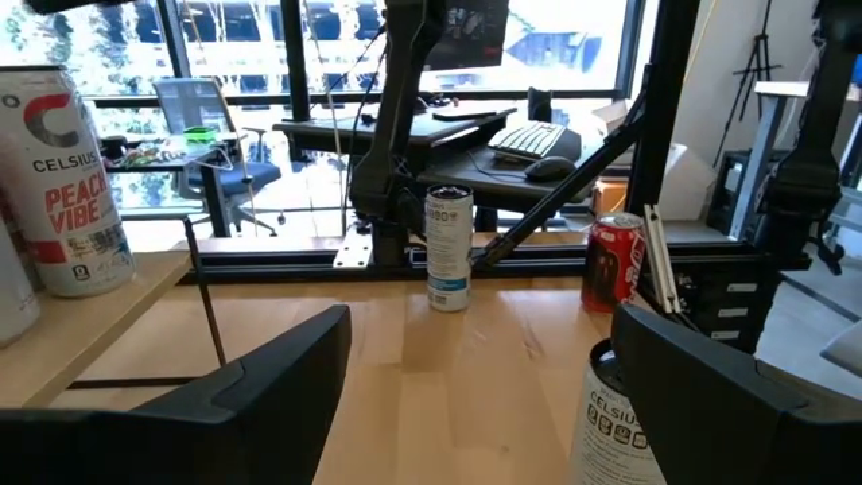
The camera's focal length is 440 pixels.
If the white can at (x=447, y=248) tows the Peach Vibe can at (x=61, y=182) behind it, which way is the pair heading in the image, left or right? right
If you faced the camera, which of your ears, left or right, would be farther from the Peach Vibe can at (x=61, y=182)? left
